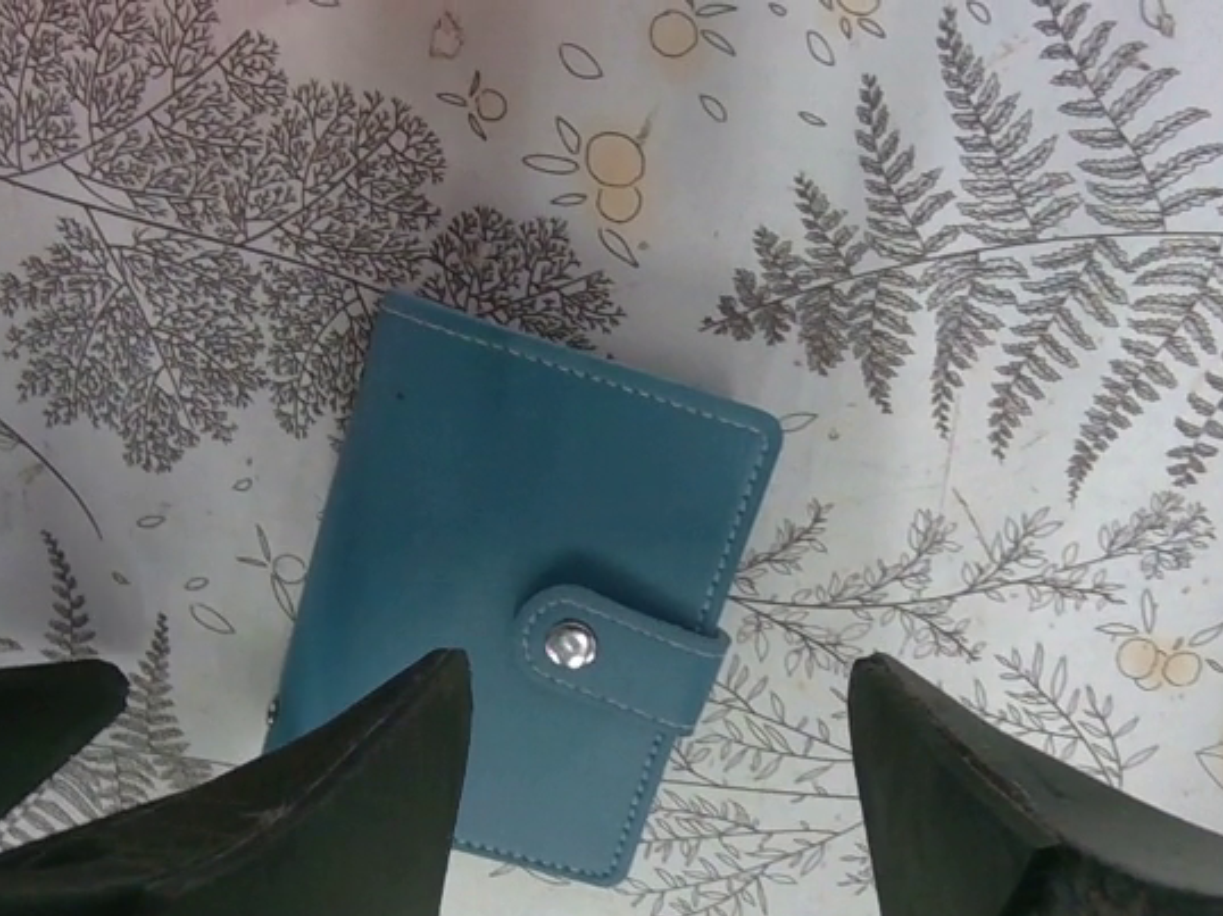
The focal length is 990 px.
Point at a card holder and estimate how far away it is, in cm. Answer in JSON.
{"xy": [551, 478], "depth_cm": 18.1}
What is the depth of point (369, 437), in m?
0.18
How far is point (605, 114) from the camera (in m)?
0.18
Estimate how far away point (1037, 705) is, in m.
0.21
